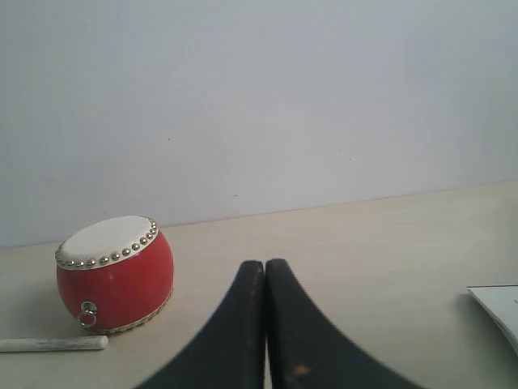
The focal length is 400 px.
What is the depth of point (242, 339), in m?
0.08
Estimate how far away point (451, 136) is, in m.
0.64
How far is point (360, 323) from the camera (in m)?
0.43
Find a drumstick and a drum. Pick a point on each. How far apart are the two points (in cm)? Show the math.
Drumstick: pixel (53, 344), depth ≈ 47.3 cm
Drum: pixel (116, 275), depth ≈ 45.5 cm
Offset in the image plane ≈ 11.6 cm
Depth offset = 47.3 - 45.5 = 1.8 cm
Distance = √(offset in the image plane² + depth offset²) = √(11.6² + 1.8²) = 11.7 cm
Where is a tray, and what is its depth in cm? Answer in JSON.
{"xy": [497, 308], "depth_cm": 41.7}
